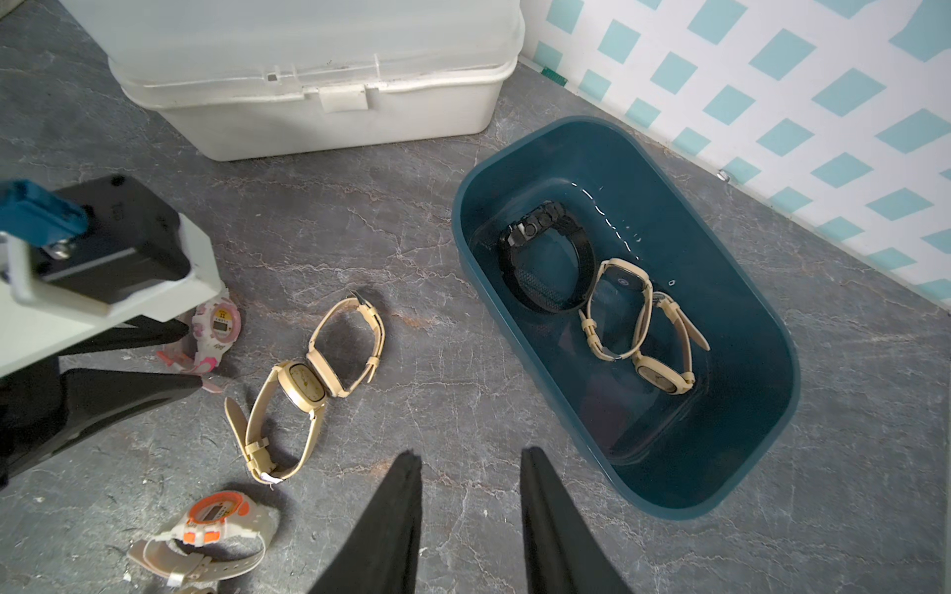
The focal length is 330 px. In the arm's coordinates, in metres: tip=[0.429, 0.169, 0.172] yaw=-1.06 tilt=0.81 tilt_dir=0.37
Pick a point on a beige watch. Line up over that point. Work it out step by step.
Beige watch: pixel (308, 380)
Where the gripper would land: (439, 439)
Error right in the image ≈ -0.091 m
Error up in the image ≈ 0.035 m
Image right, in the arm's axes = (cos(yaw), sin(yaw)) = (cos(-1.06), sin(-1.06)) = (0.489, -0.872)
Image up, in the arm's axes = (-sin(yaw), cos(yaw)) = (0.872, 0.489)
Move = error right × image right + error up × image up = -0.091 × (0.489, -0.872) + 0.035 × (0.872, 0.489) = (-0.014, 0.096) m
Goal = tip + move = (0.429, 0.169) + (-0.014, 0.096) = (0.415, 0.265) m
Length of the move = √((-0.014)² + 0.096²) = 0.097 m
Lined up before the move (within 0.02 m)? 0.097 ≥ 0.02, so no
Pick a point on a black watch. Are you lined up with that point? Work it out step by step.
Black watch: pixel (550, 217)
Where the gripper would land: (439, 439)
Error right in the image ≈ 0.075 m
Error up in the image ≈ 0.147 m
Image right, in the arm's axes = (cos(yaw), sin(yaw)) = (cos(-1.06), sin(-1.06)) = (0.489, -0.872)
Image up, in the arm's axes = (-sin(yaw), cos(yaw)) = (0.872, 0.489)
Move = error right × image right + error up × image up = 0.075 × (0.489, -0.872) + 0.147 × (0.872, 0.489) = (0.165, 0.006) m
Goal = tip + move = (0.429, 0.169) + (0.165, 0.006) = (0.594, 0.175) m
Length of the move = √(0.165² + 0.006²) = 0.165 m
Lined up (within 0.02 m)? 0.165 ≥ 0.02, so no
